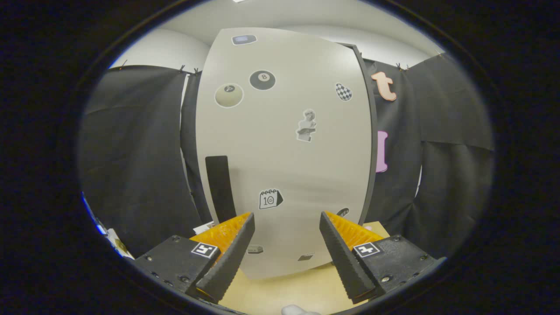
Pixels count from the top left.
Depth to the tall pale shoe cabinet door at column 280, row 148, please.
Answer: The depth is 217 millimeters.
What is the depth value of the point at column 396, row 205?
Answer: Roughly 832 millimeters.
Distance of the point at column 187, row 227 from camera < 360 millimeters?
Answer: Nope.
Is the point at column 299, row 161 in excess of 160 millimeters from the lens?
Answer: Yep.
